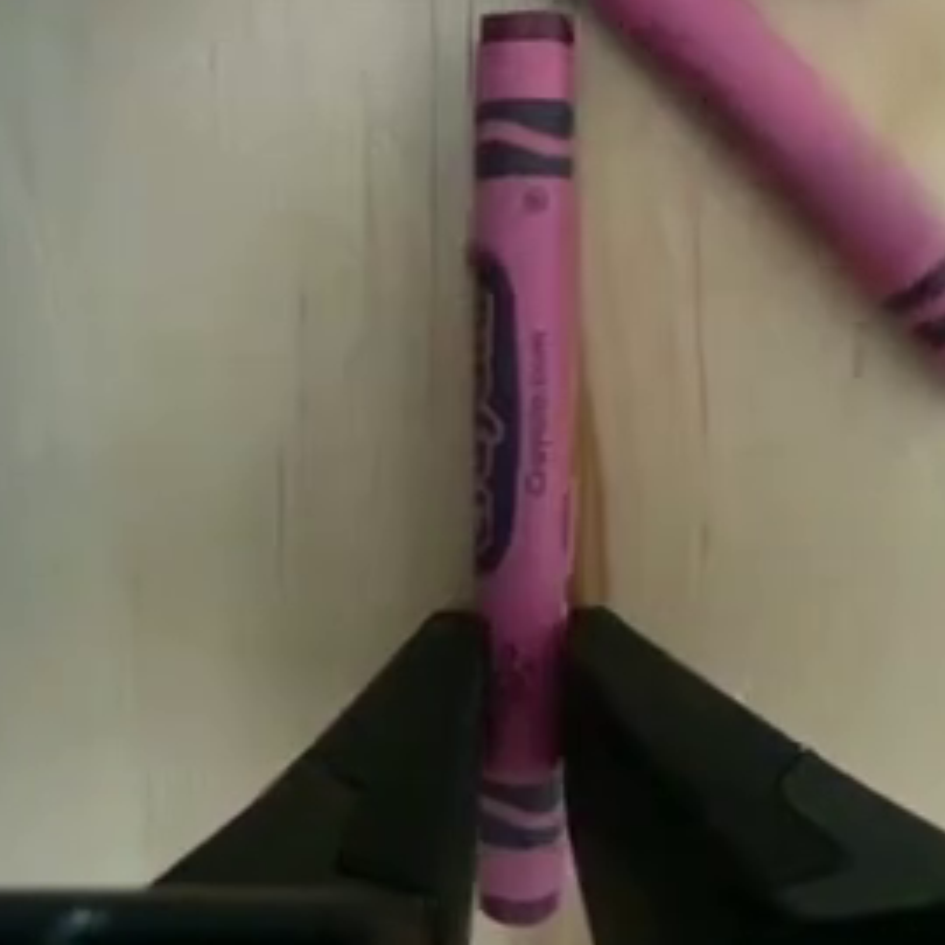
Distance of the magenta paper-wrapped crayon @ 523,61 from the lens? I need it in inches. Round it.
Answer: 4 in
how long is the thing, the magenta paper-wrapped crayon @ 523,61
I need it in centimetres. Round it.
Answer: 8 cm
